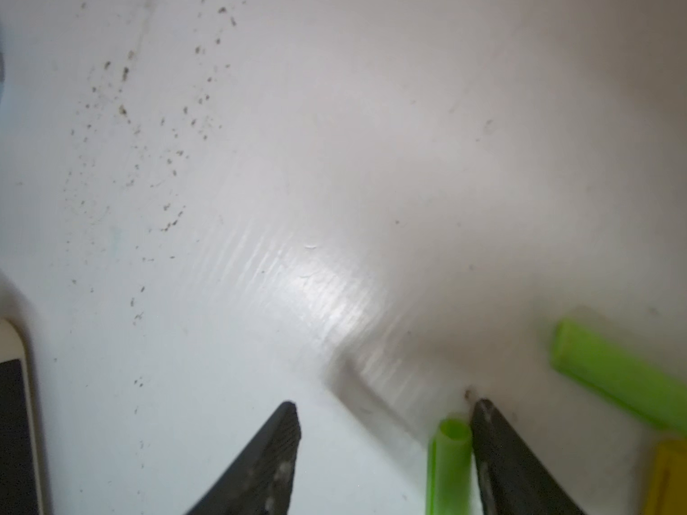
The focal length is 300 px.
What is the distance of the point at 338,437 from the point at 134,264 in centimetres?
11.0

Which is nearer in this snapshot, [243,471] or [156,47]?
[243,471]

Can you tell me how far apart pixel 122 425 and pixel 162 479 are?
0.101 ft

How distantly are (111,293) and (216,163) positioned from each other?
0.265ft

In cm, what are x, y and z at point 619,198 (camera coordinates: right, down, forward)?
(7.3, -1.5, 7.1)

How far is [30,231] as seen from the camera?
6.70 inches

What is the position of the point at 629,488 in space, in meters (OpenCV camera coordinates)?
(0.083, 0.063, 0.079)

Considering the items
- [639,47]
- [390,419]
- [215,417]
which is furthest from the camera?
[215,417]

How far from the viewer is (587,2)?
6.8 cm

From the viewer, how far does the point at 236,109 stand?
0.114 meters

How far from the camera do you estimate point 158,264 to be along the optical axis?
0.457 feet

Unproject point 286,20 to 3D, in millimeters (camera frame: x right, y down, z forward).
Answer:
(-18, -74, 101)

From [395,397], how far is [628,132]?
0.100 m

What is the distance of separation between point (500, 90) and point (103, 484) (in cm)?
24.0

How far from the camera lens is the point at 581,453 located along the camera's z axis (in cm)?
8.3

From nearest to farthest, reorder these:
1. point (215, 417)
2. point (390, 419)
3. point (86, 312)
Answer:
1. point (390, 419)
2. point (215, 417)
3. point (86, 312)

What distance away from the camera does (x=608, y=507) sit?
0.082 m

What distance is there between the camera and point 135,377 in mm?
154

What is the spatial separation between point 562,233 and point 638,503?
0.252 feet

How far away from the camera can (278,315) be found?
0.389ft

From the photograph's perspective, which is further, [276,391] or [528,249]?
[276,391]

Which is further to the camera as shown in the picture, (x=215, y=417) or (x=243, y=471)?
(x=215, y=417)

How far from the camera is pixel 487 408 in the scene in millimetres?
82
